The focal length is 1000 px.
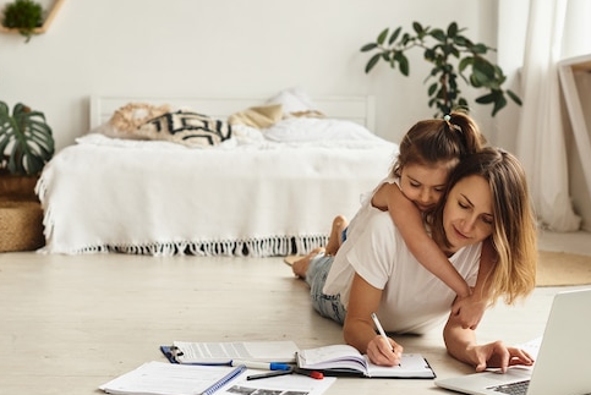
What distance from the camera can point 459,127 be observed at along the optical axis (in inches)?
95.9

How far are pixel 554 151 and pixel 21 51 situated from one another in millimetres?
3030

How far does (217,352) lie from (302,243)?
197 centimetres

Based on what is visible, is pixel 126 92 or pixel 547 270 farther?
pixel 126 92

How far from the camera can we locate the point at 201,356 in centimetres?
238

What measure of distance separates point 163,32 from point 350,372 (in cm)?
387

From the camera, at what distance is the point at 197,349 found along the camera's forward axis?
2444 mm

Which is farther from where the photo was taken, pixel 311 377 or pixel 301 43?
pixel 301 43

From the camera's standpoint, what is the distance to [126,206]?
4325 mm

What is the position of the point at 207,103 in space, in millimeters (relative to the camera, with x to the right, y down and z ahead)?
(-510, -545, 5797)

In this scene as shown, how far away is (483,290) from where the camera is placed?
241cm

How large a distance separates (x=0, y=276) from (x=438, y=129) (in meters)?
1.89

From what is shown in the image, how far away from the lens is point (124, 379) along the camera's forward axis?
2181 millimetres

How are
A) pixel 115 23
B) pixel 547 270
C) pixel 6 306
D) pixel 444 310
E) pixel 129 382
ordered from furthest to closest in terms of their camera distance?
pixel 115 23
pixel 547 270
pixel 6 306
pixel 444 310
pixel 129 382

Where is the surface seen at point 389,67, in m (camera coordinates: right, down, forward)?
(0.56, -0.76, 5.91)

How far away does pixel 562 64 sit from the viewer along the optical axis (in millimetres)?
5133

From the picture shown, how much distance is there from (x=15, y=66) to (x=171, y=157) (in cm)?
177

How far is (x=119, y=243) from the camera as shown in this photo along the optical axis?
4.29 metres

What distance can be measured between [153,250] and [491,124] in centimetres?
251

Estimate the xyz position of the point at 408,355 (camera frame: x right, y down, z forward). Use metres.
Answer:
(0.27, 0.38, 2.44)

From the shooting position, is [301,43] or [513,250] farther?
[301,43]

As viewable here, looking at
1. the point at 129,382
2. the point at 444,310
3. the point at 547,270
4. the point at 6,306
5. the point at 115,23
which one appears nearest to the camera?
the point at 129,382

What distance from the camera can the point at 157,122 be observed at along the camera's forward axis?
4.97 m
